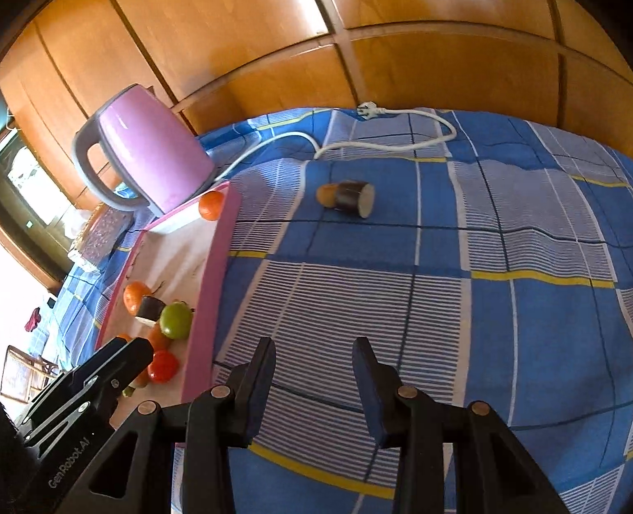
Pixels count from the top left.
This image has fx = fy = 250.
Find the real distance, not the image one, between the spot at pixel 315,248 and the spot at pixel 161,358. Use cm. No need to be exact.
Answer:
17
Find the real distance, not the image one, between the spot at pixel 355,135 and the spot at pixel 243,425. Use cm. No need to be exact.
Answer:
37
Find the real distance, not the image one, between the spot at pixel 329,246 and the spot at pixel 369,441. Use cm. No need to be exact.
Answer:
16
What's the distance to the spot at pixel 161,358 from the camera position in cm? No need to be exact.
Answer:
17
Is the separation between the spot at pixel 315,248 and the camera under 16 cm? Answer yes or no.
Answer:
No
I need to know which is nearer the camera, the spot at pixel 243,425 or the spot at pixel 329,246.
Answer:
spot at pixel 243,425
